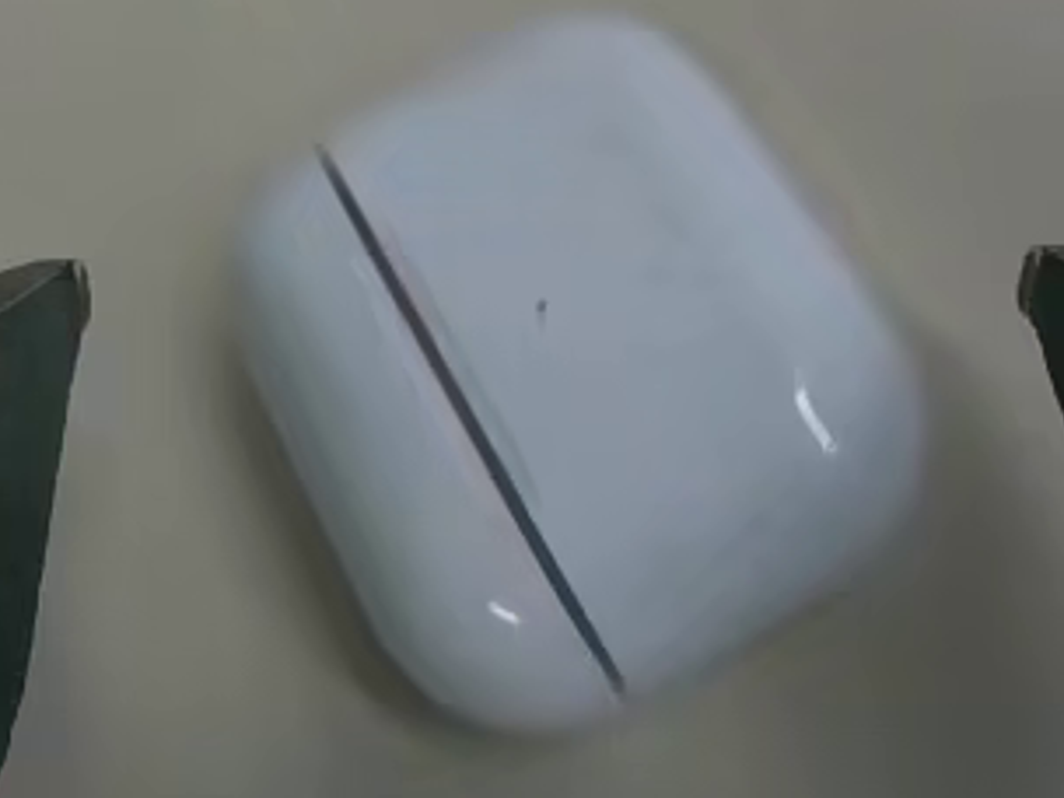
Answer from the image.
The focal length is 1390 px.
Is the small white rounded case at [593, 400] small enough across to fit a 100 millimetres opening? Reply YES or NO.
YES
